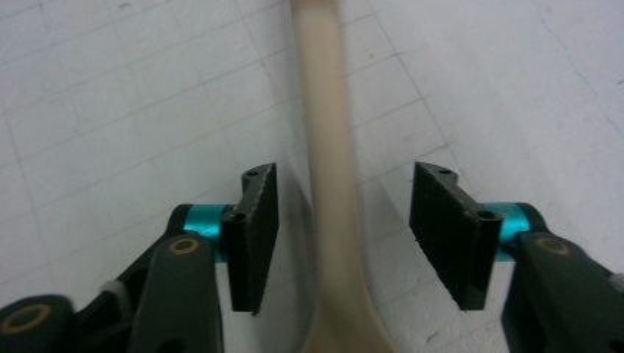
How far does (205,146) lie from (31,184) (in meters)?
0.063

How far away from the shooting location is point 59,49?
12.2 cm

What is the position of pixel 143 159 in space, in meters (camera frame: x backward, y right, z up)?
(-0.114, -0.060, 0.006)

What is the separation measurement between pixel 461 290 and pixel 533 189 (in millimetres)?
66

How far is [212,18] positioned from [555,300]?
0.134 meters

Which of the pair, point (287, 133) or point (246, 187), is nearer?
point (246, 187)

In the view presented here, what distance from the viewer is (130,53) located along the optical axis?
0.122m

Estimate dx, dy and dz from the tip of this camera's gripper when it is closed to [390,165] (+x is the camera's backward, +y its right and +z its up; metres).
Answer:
(-0.001, 0.019, 0.010)

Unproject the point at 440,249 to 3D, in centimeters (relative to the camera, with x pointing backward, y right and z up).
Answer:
(-7.6, 3.1, -1.7)

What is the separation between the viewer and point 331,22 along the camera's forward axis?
4.78 inches

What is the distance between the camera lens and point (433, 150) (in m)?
0.114

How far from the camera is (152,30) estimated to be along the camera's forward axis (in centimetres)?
12.3

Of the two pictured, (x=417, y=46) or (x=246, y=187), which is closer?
(x=246, y=187)

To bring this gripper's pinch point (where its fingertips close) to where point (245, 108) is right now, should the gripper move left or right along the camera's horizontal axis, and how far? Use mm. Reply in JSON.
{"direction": "left", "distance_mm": 33}

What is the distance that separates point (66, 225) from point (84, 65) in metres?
0.060

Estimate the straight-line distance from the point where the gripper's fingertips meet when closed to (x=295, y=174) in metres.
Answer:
0.016

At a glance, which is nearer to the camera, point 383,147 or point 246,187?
point 246,187

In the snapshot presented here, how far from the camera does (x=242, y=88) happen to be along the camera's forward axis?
11.9 cm

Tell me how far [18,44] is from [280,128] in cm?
10.7

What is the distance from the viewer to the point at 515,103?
0.117 m

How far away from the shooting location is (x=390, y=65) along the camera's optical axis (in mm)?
120

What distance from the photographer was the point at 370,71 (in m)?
0.120

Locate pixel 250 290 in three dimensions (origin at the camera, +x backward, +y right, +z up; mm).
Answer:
(-69, -13, -25)

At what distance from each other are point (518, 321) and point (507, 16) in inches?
4.56

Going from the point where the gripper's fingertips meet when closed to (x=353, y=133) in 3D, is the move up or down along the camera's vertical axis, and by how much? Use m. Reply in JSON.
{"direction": "up", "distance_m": 0.022}
